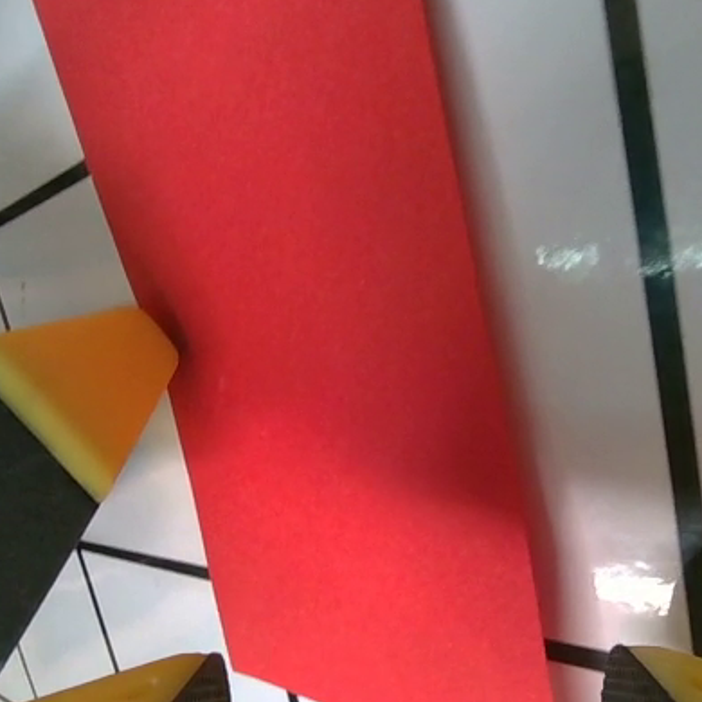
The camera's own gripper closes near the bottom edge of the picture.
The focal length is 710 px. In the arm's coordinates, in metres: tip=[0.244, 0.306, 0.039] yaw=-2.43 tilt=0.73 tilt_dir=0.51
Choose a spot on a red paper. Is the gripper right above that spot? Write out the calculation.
Red paper: pixel (263, 132)
Where the gripper would land: (526, 599)
Offset right in the image ~ -0.051 m
Offset up in the image ~ 0.072 m
Image right, in the arm's axes = (cos(yaw), sin(yaw)) = (cos(-2.43), sin(-2.43)) = (-0.757, -0.653)
Image up, in the arm's axes = (-sin(yaw), cos(yaw)) = (0.653, -0.757)
Move = offset right * image right + offset up * image up = -0.051 * (-0.757, -0.653) + 0.072 * (0.653, -0.757) = (0.086, -0.021) m
Target = tip + move = (0.244, 0.306) + (0.086, -0.021) = (0.330, 0.285) m
Length of the move = sqrt(0.086**2 + (-0.021)**2) = 0.089 m
Lined up (within 0.02 m)? 0.089 >= 0.02, so no
